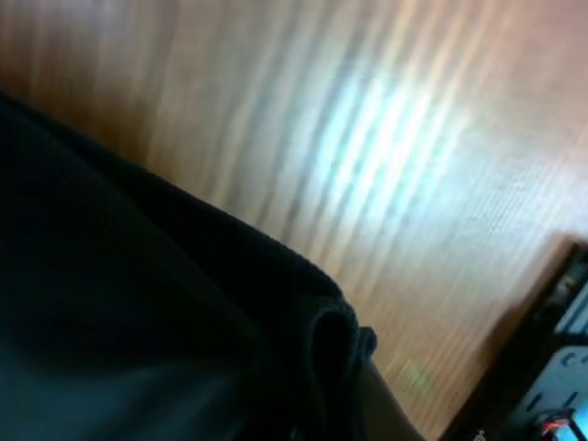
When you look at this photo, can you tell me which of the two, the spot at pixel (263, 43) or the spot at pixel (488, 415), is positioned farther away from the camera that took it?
the spot at pixel (488, 415)
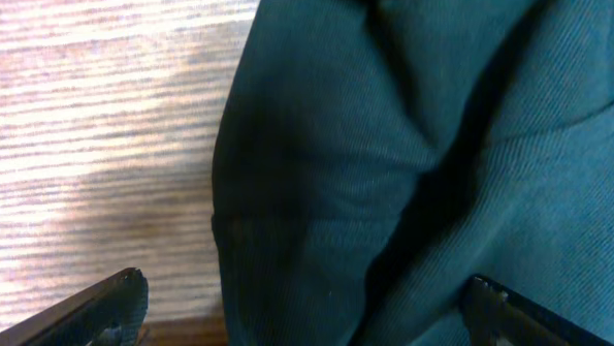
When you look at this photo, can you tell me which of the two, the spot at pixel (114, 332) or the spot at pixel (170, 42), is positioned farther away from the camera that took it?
the spot at pixel (170, 42)
